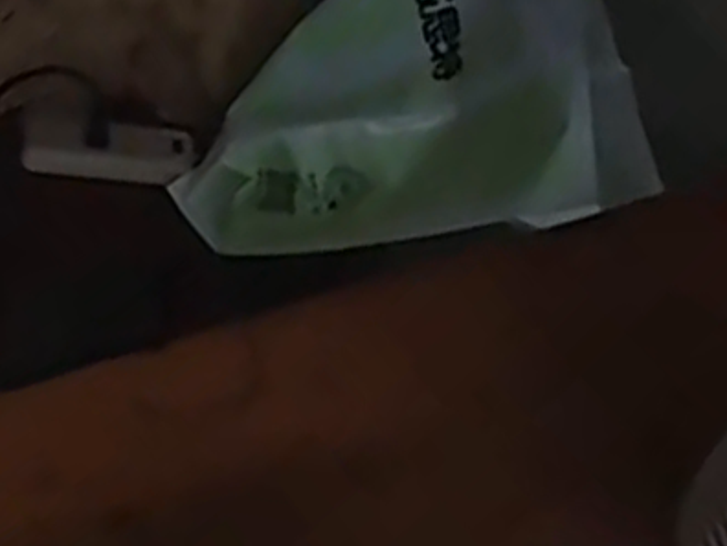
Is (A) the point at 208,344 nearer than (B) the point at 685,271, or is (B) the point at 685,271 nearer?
(A) the point at 208,344

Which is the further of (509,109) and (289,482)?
(509,109)

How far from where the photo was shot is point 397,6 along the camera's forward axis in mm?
842

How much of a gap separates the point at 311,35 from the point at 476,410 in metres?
0.41

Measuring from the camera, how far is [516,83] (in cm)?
79.2

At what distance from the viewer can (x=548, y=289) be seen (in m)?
0.60

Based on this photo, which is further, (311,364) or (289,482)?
(311,364)

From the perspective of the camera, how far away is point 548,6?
781 mm

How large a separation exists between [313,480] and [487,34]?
1.411ft

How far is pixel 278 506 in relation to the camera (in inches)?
18.52

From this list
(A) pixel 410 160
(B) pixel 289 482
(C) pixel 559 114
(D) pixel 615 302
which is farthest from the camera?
(A) pixel 410 160

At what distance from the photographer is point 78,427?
18.53 inches

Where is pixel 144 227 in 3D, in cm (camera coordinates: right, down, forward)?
(-18.7, -4.0, 94.0)

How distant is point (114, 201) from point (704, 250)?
18.78 inches

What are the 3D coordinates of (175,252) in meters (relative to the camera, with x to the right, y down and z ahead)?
(-0.163, -0.018, 0.956)

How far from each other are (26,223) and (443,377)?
508 millimetres

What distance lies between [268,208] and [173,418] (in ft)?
1.31

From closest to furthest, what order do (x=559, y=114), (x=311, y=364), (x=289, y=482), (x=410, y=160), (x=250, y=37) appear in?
1. (x=289, y=482)
2. (x=311, y=364)
3. (x=559, y=114)
4. (x=410, y=160)
5. (x=250, y=37)

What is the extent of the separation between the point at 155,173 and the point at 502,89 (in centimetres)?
29.1

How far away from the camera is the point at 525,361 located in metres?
0.57

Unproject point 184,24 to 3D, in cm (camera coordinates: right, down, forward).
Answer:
(-14.8, -20.5, 91.6)

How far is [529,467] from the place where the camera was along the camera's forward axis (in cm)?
53.3

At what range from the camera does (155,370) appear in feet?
1.67
